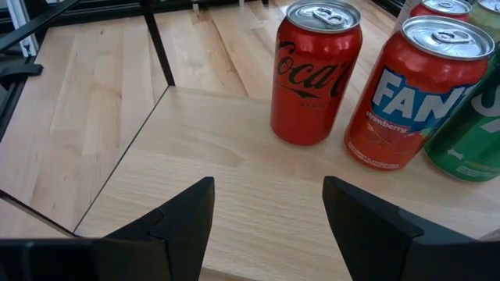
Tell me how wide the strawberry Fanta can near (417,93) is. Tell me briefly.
Side to side, the width of the strawberry Fanta can near (417,93) is about 6.8 centimeters.
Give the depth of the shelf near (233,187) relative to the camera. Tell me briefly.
The shelf near (233,187) sits 23.2 centimeters from the camera.
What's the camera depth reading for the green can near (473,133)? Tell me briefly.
The green can near (473,133) is at a depth of 20.0 centimeters.
